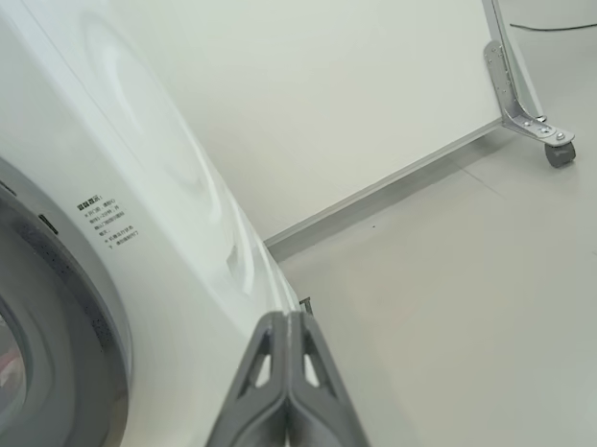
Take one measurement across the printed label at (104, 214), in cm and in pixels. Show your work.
True size ≈ 4.2 cm
Edge pixels: (91, 197), (125, 242)
Apparent size = √((125 - 91)² + (242 - 197)²) = 56 px
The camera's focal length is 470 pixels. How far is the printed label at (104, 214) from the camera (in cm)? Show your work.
Distance from the camera = focal length · true size / apparent size = 470 · 4.2 / 56 = 35.2 cm
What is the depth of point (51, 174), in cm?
34.4
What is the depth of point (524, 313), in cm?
64.9
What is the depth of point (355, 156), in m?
0.96
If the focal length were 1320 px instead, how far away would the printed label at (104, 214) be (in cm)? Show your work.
Distance from the camera = focal length · true size / apparent size = 1320 · 4.2 / 56 = 99.0 cm
